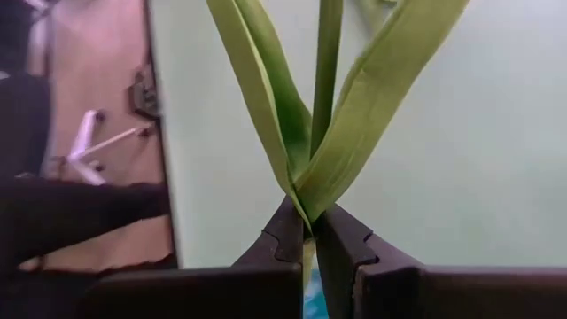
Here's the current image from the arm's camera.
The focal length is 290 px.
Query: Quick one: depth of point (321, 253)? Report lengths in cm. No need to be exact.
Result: 9
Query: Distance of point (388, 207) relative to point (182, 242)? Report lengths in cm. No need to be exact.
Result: 27
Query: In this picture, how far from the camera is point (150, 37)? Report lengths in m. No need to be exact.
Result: 0.53
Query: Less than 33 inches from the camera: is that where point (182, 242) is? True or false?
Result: true
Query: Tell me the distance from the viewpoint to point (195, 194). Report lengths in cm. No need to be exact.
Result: 41
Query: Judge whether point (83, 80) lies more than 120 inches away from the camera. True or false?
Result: false
